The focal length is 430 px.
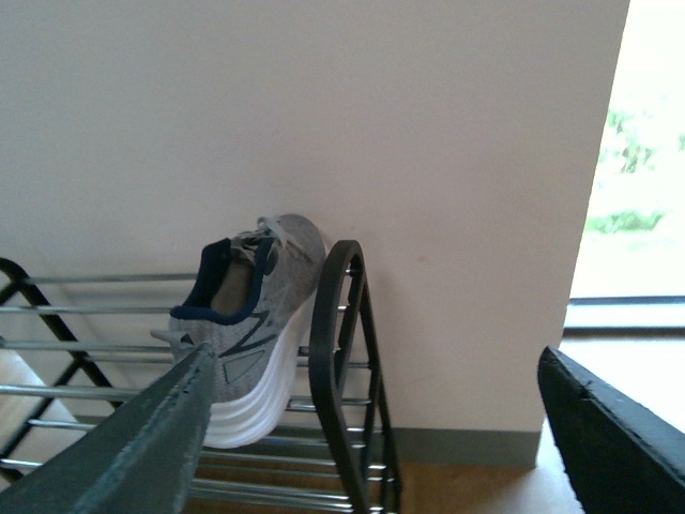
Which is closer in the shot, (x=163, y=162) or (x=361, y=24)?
(x=361, y=24)

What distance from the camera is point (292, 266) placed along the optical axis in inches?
14.48

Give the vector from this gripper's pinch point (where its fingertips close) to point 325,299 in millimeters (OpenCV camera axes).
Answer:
(-21, 7, 240)

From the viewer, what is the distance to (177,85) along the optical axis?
0.409 meters

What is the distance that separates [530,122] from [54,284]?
2.111ft

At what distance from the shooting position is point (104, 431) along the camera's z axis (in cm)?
6.9

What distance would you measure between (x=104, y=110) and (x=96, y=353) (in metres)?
0.411

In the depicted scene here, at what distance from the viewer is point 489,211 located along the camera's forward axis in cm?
44.8

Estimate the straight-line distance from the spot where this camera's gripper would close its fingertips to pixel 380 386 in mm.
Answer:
489

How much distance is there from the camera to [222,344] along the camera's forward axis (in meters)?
0.278

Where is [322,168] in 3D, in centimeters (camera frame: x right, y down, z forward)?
(-2.1, -9.6, 44.0)

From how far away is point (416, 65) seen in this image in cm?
37.2

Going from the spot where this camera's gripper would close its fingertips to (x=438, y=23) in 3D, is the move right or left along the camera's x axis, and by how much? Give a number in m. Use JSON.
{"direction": "right", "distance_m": 0.071}

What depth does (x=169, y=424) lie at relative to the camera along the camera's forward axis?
0.075 metres

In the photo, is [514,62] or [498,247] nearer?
[514,62]

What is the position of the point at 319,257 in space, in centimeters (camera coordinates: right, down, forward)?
(-2.3, -0.5, 42.5)

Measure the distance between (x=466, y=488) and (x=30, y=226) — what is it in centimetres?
79.9

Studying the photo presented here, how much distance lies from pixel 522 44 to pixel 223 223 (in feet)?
1.154

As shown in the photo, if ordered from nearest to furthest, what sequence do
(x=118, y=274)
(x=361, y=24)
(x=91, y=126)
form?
1. (x=361, y=24)
2. (x=91, y=126)
3. (x=118, y=274)

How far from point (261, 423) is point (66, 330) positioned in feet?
1.572

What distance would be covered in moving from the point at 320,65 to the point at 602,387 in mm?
367

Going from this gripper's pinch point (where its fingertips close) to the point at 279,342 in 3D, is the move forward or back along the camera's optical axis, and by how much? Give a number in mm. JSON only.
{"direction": "forward", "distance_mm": 232}

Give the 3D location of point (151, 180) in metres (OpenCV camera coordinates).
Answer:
(-0.215, -0.092, 0.478)

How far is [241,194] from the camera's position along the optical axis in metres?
0.471

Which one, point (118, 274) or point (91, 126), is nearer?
point (91, 126)

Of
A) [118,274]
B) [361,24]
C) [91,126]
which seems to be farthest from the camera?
[118,274]

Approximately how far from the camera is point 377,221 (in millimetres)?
469
